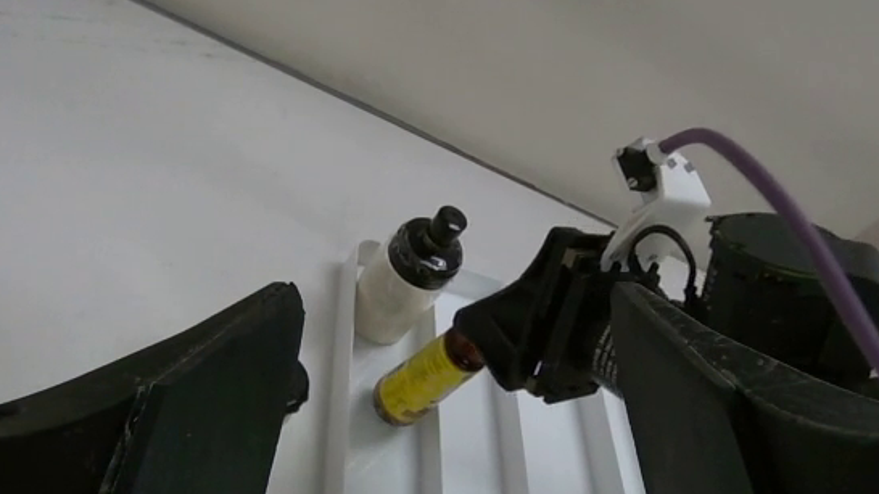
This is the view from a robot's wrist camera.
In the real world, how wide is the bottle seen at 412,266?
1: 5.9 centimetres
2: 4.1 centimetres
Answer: 1: 5.9 centimetres
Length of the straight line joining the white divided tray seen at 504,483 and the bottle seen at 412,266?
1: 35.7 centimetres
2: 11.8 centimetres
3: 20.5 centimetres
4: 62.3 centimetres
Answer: 3: 20.5 centimetres
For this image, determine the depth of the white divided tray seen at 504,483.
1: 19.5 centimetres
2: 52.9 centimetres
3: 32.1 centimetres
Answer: 2: 52.9 centimetres
